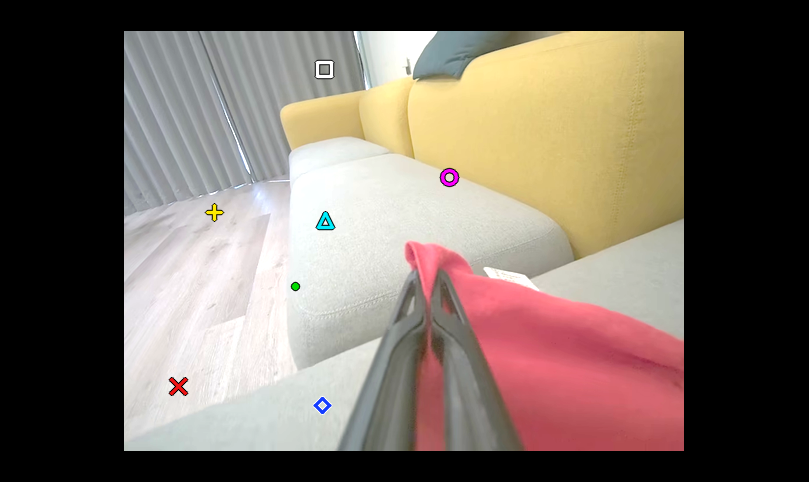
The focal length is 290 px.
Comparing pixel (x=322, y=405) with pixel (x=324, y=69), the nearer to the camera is pixel (x=322, y=405).
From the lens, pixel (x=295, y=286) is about 51.7cm away.
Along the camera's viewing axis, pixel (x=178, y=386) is 80.3cm out.
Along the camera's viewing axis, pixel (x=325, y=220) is 70.4cm out.
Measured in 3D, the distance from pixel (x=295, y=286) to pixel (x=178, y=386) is 62.0cm.
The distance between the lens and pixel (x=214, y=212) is 243.7cm.
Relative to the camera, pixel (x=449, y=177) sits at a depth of 87.7cm.
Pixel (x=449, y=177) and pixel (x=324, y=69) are 286.6cm apart.
